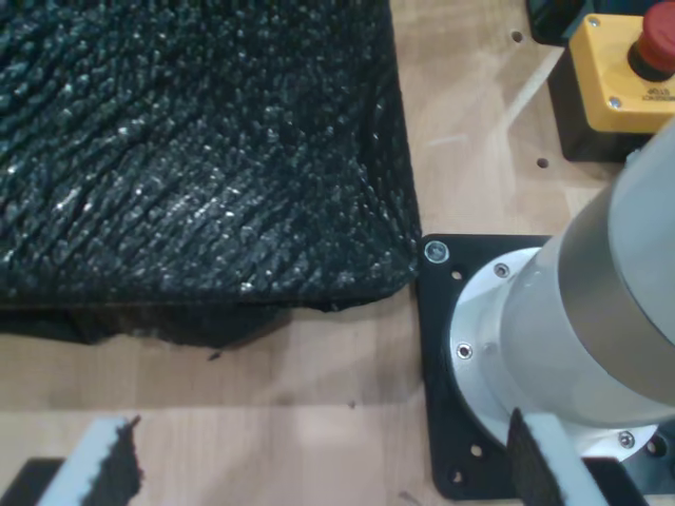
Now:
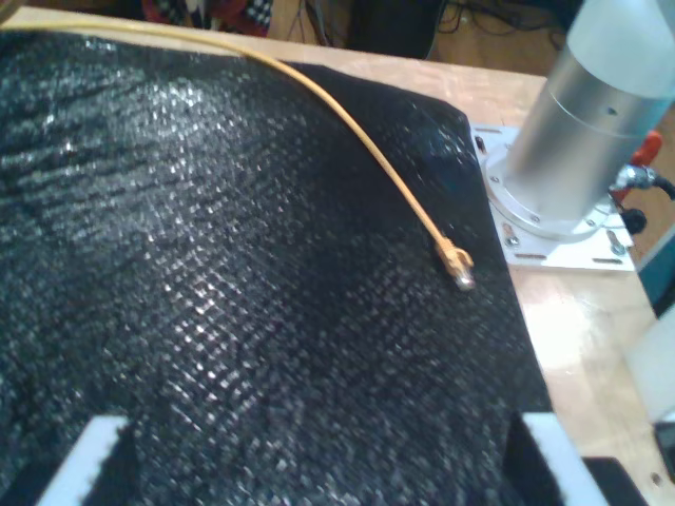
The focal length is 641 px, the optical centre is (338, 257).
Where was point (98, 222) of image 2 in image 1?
out of view
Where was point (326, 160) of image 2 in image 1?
out of view
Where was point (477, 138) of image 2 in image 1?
out of view
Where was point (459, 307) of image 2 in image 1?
out of view
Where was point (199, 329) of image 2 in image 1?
out of view
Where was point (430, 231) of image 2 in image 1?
out of view
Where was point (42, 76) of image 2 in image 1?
out of view
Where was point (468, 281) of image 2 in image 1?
out of view
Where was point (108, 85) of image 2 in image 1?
out of view
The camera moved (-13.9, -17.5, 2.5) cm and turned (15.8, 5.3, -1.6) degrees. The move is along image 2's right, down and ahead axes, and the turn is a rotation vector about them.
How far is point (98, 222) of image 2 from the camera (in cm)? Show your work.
In image 1: out of view, so can't triangulate
Estimated depth ≈ 40.2 cm
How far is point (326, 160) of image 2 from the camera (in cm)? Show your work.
In image 1: out of view, so can't triangulate
Estimated depth ≈ 48.2 cm
